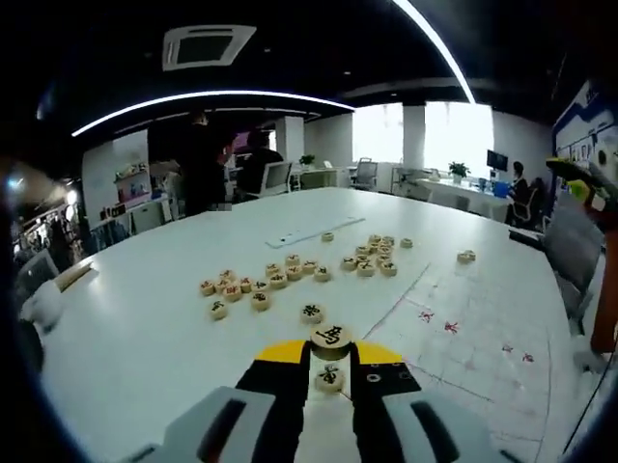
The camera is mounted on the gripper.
spatial distance the paper chessboard at x=464, y=338 to the flat white strip at x=300, y=232:
415 mm
spatial distance the spot at x=485, y=152 to the spot at x=219, y=95:
5812 mm
spatial distance the spot at x=442, y=215 to the spot at x=196, y=226:
879 mm
spatial distance the spot at x=382, y=367 to the spot at x=371, y=187:
4578 mm
distance camera to the flat white strip at x=300, y=232:
499 mm
larger camera distance the paper chessboard at x=464, y=338 or the spot at x=483, y=283:
The spot at x=483, y=283
the spot at x=442, y=215 vs the spot at x=382, y=367 farther:
The spot at x=442, y=215
camera-to-spot at x=371, y=187 distance:
4296 mm
